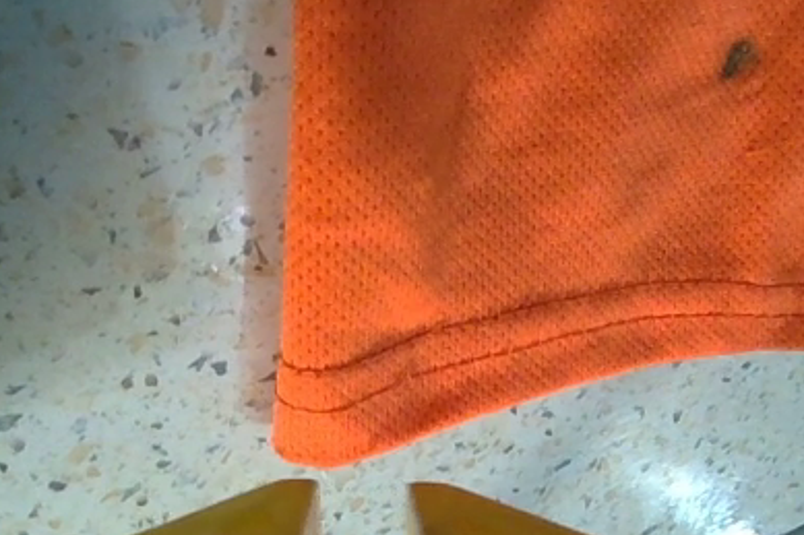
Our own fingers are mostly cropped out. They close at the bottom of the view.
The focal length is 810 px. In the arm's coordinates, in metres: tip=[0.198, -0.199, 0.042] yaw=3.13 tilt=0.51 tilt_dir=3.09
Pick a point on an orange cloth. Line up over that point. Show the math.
Orange cloth: at (654, 5)
Where the gripper would land: (274, 403)
Offset right in the picture ≈ 0.062 m
Offset up in the picture ≈ 0.048 m
Picture right, in the arm's axes = (cos(yaw), sin(yaw)) = (cos(3.13), sin(3.13)) = (-1.000, 0.012)
Picture up, in the arm's axes = (-sin(yaw), cos(yaw)) = (-0.012, -1.000)
Move = offset right × picture right + offset up × picture up = 0.062 × (-1.000, 0.012) + 0.048 × (-0.012, -1.000) = (-0.063, -0.047) m
New position = tip + move = (0.198, -0.199) + (-0.063, -0.047) = (0.135, -0.246) m
Distance to move = √((-0.063)² + (-0.047)²) = 0.079 m
Lined up before moving (within 0.02 m)? 0.079 ≥ 0.02, so no
